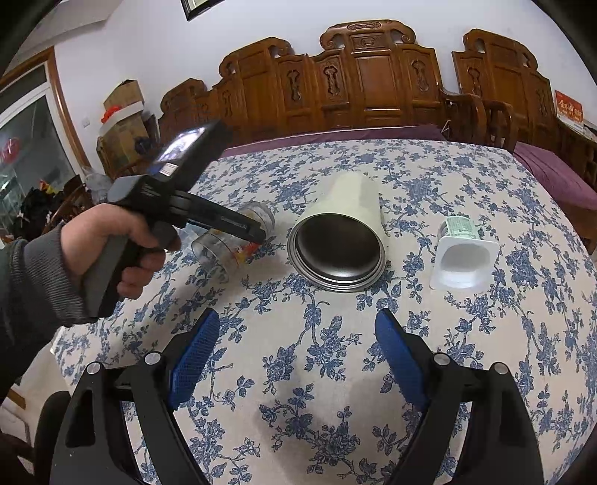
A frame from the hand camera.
the spot at pixel (368, 330) distance from lens:
190 millimetres
the spot at pixel (470, 206) distance from lens:
273 millimetres
the spot at pixel (300, 198) distance from lens:
391 millimetres
the spot at pixel (263, 166) distance from lens:
567 millimetres
the spot at pixel (336, 82) distance from lens:
982 millimetres
the spot at pixel (353, 63) distance from lens:
891 millimetres
